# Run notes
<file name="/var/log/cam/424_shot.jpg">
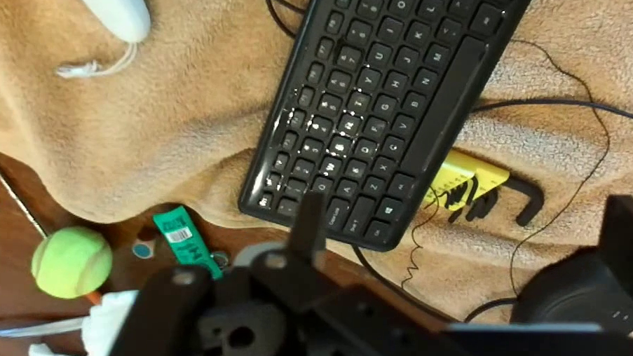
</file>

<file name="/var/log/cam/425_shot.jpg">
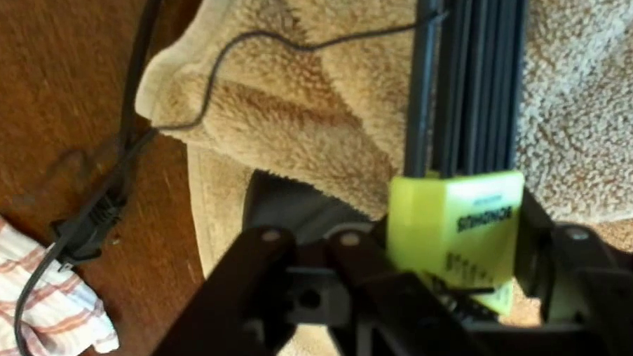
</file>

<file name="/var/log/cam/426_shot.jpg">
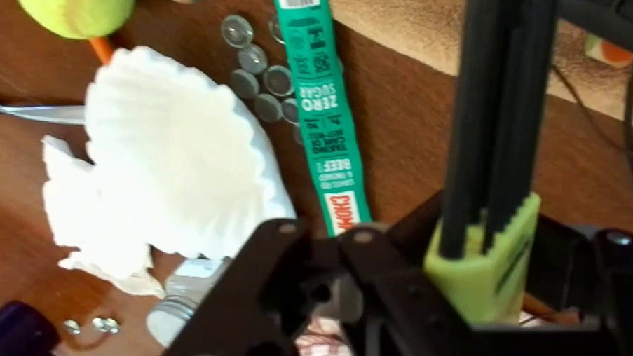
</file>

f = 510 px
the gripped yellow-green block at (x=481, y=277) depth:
4.3 inches
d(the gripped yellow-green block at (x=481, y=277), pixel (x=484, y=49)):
1.9 inches
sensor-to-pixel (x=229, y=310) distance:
3.9 inches
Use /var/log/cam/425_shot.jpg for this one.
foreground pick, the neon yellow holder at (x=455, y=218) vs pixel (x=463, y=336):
pixel (x=463, y=336)
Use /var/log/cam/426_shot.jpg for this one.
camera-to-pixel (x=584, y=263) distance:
4.9 inches
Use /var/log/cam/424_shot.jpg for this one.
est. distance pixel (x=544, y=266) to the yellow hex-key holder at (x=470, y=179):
5.1 inches
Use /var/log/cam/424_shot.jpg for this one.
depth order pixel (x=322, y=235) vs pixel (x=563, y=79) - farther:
pixel (x=563, y=79)
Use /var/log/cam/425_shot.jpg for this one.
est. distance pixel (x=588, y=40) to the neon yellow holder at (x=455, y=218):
2.8 inches
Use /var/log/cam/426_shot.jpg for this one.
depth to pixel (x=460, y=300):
4.4 inches
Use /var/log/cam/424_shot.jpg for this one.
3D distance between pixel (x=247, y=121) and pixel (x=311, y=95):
3.0 inches
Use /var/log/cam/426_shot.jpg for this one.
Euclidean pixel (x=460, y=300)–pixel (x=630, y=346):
1.5 inches
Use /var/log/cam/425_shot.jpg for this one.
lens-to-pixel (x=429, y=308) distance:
3.6 inches
